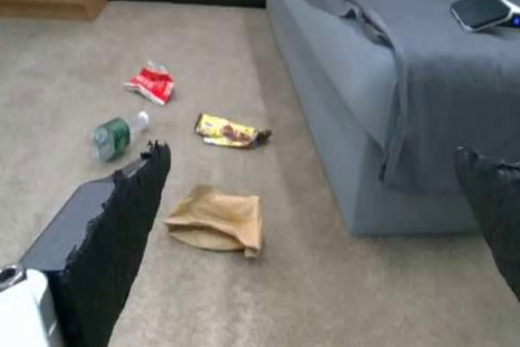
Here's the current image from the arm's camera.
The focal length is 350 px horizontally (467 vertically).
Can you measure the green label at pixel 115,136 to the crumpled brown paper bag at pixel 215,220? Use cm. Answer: I'd say 32.3 centimeters.
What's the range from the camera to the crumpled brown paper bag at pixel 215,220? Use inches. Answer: I'd say 25.5 inches.
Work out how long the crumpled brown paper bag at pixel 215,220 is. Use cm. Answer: Estimated 17.7 centimeters.
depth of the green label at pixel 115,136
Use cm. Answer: Somewhere near 79.3 centimeters.
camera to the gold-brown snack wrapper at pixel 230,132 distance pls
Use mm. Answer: 931 millimeters.
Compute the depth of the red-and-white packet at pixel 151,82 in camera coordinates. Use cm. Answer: Around 109.8 centimeters.
